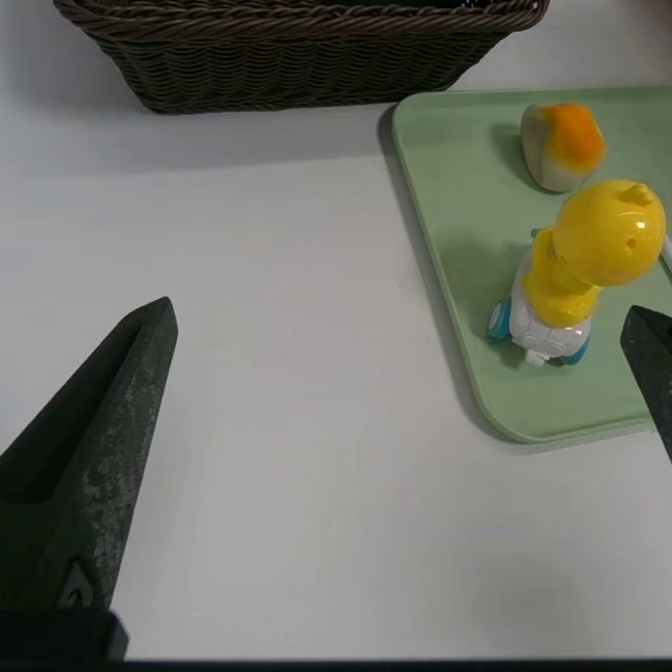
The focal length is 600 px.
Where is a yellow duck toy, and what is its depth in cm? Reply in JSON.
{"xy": [595, 253], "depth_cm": 28.9}
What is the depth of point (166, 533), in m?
0.30
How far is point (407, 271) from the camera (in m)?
0.39
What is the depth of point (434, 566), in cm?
31.3
